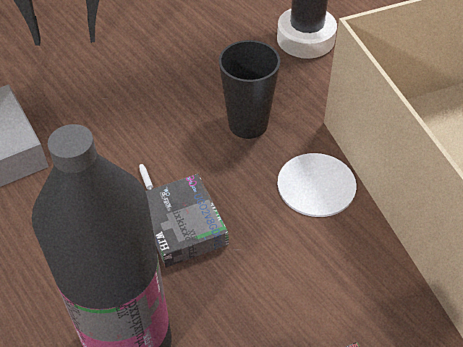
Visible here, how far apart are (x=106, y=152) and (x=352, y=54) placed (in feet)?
1.083

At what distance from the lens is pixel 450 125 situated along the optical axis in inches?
34.29

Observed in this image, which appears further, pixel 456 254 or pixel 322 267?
pixel 322 267

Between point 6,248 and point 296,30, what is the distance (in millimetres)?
486

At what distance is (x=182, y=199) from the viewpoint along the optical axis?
30.26 inches

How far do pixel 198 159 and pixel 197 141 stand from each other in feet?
0.100

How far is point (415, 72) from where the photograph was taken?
864 mm

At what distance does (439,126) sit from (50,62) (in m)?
0.546

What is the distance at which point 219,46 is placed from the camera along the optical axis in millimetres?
976

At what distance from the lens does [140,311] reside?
1.865ft

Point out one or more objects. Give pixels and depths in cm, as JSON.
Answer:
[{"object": "coaster", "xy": [316, 185], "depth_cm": 80.9}, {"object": "bottle", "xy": [100, 246], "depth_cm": 47.8}]

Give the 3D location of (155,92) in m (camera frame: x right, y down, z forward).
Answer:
(-0.104, -0.111, 0.916)

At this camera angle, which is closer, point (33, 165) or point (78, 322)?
point (78, 322)

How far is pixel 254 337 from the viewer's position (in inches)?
27.19

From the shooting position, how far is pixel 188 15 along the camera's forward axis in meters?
1.021

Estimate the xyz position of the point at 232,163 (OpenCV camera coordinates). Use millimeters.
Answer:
(1, -12, 837)

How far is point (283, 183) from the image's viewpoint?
0.811 metres

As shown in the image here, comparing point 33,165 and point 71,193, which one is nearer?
point 71,193
